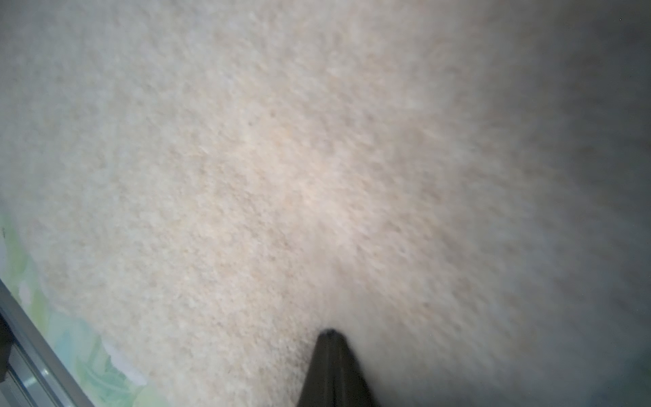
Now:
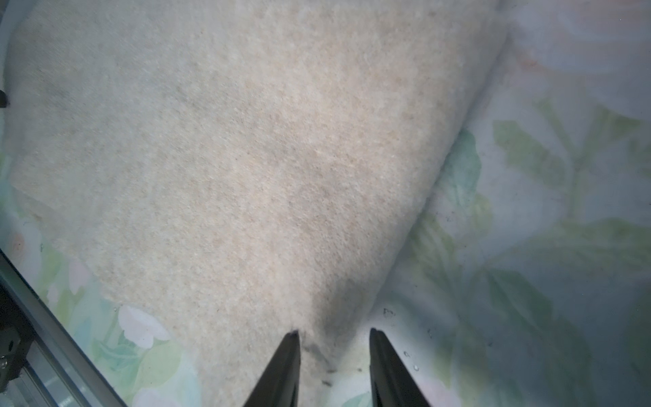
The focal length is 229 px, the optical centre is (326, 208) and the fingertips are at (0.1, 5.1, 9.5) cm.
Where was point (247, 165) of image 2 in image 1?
[270, 139]
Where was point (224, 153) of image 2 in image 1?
[228, 107]
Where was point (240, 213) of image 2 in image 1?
[262, 228]
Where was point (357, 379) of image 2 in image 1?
out of view
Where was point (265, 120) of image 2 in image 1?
[310, 44]
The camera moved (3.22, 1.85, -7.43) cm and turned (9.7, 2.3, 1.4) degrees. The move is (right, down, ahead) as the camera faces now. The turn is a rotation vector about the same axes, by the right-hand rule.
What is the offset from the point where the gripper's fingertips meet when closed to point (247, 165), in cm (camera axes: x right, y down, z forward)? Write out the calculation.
Match in image 1: (270, 139)
Lens distortion: small
Without the rotation = (270, 139) rotated by (-9.7, -2.3, -1.4) degrees = (261, 181)
Disparity in y = 181 - 165 = 16 px
Pixels from centre = 181 - 208 = -27 px
Depth = (focal length × move down - pixels from centre × move ahead) / disparity = (229 × 1.85 - (-27) × (-7.43)) / 16 = (423.65 - 200.61) / 16 = 223.04 / 16 = 13.9 cm
Right of the camera = (x - centre x) × depth / focal length = (247 - 326) × 13.9 / 229 = -4.8 cm
Down from the camera = (y - centre y) × depth / focal length = (165 - 208) × 13.9 / 229 = -2.6 cm
From the fingertips = (right, down, depth) - fingertips = (-4.8, -2.6, 13.9) - (0.1, 5.1, 9.5) = (-4.9, -7.7, 4.4) cm
Between the fingers? no
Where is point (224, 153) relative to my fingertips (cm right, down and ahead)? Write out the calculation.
Match in image 1: (228, 107)
Lens distortion: small
Without the rotation = (228, 107) rotated by (-9.7, -2.3, -1.4) degrees = (221, 152)
Disparity in x = 221 - 224 = -3 px, too small to triangulate
Depth by eye ≈ 14.6 cm
Right of the camera ≈ -6.6 cm
Down from the camera ≈ -3.3 cm
From the fingertips = (right, down, depth) - fingertips = (-6.6, -3.3, 14.6) - (0.1, 5.1, 9.5) = (-6.7, -8.4, 5.1) cm
Between the fingers? no
